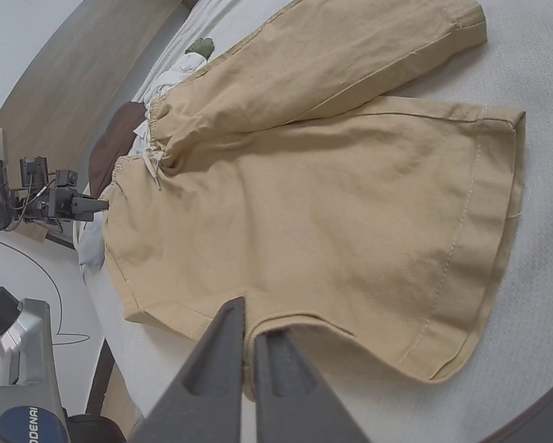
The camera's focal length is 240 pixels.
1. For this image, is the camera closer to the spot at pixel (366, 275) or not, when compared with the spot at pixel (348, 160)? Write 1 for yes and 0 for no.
1
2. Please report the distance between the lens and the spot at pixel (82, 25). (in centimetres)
Close to 63.2 cm.
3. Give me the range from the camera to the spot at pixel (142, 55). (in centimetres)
It's about 87.4 cm away.
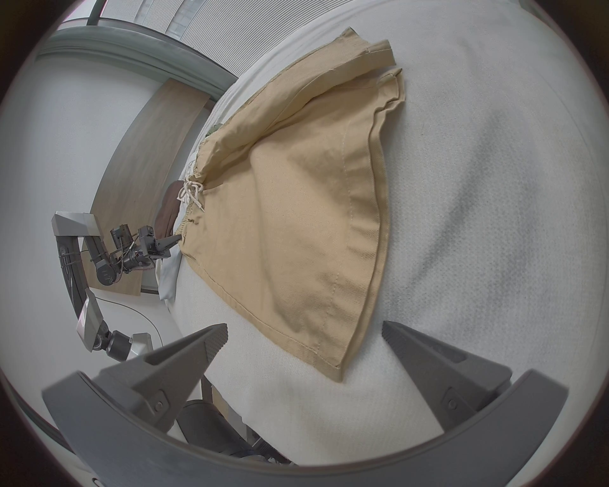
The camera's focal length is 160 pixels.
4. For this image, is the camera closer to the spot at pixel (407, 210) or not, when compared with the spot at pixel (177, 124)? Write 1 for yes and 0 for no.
1
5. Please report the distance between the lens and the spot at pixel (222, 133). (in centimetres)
Close to 19.8 cm.
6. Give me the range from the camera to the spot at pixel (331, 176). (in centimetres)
It's about 10.4 cm away.
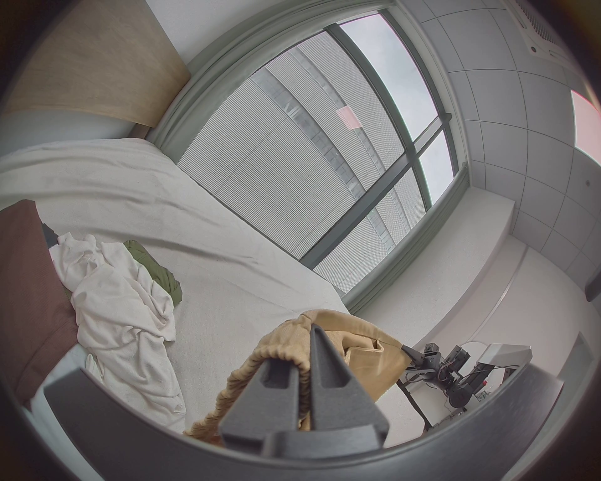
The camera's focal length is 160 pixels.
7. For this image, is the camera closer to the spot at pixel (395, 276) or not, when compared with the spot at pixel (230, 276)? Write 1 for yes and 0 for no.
0
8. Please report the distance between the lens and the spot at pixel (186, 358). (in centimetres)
Close to 21.0 cm.
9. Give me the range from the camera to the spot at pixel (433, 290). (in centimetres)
It's about 144.4 cm away.
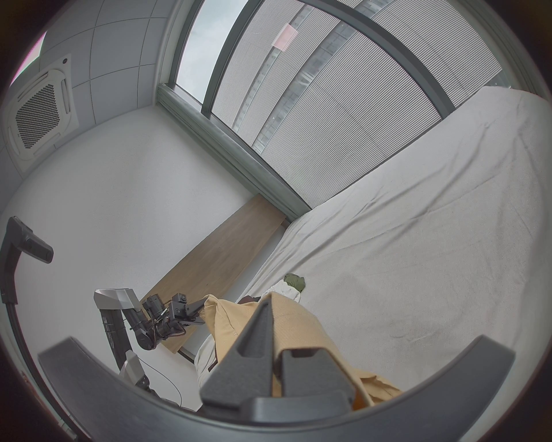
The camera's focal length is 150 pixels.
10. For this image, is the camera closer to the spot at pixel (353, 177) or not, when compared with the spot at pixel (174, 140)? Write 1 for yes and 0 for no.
1
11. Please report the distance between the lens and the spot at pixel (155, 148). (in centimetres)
Close to 116.7 cm.
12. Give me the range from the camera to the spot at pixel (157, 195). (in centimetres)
It's about 105.0 cm away.
